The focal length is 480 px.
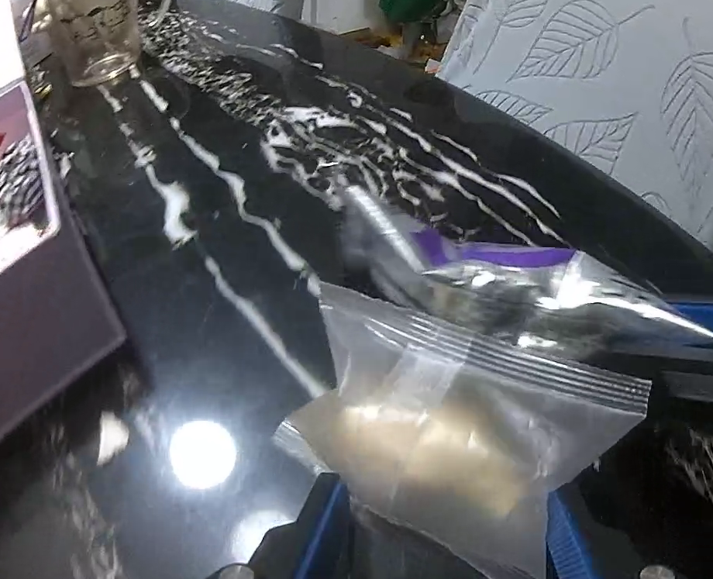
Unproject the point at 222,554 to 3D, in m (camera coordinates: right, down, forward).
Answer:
(-0.043, 0.075, 0.121)

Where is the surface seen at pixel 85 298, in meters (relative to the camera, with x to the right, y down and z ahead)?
(-0.111, -0.001, 0.172)

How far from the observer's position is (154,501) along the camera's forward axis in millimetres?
131

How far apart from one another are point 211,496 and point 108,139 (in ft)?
0.839

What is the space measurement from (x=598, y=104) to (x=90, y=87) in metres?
0.496

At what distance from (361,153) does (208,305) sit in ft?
0.395

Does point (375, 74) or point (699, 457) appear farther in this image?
point (375, 74)

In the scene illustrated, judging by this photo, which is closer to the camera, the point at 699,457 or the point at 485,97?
the point at 699,457

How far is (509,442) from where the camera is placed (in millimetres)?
98

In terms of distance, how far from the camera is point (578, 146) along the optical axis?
1.485 feet

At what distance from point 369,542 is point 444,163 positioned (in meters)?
0.191

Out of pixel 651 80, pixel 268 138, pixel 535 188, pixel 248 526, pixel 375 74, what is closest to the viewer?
pixel 248 526

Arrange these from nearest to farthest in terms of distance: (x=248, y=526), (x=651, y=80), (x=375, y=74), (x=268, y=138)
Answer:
(x=248, y=526) < (x=268, y=138) < (x=375, y=74) < (x=651, y=80)

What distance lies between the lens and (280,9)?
508mm

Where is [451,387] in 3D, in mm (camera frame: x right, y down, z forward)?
(21, 22, 102)

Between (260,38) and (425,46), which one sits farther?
(425,46)

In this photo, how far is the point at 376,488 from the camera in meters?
0.105

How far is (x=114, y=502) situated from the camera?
0.131 m

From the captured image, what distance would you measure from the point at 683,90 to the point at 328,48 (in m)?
0.342

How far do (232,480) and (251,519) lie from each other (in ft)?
0.046

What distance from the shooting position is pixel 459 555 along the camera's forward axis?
111mm

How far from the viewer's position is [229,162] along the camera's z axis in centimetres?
24.9

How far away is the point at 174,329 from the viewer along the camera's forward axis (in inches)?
6.93
